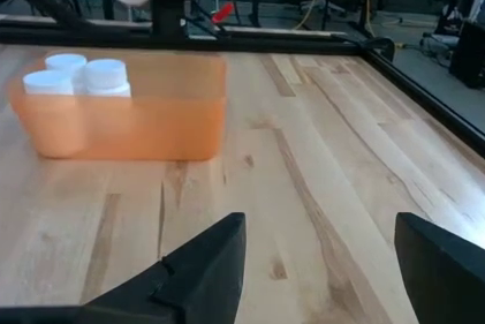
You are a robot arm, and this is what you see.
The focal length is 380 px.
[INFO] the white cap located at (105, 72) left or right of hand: left
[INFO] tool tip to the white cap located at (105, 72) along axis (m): 0.272
